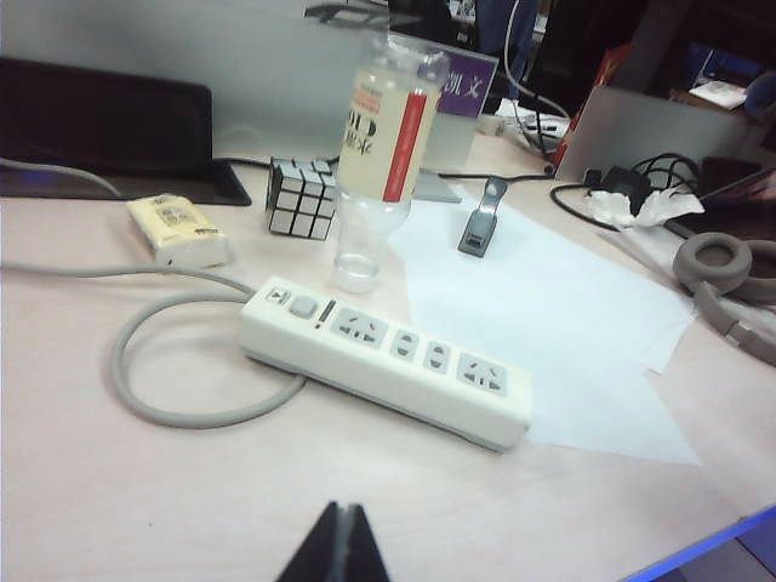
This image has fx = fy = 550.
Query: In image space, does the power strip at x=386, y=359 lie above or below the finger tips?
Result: above
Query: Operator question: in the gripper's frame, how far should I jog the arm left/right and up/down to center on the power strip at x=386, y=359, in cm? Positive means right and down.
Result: (-0.1, 12.5)
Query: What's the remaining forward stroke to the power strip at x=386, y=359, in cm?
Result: 21.7
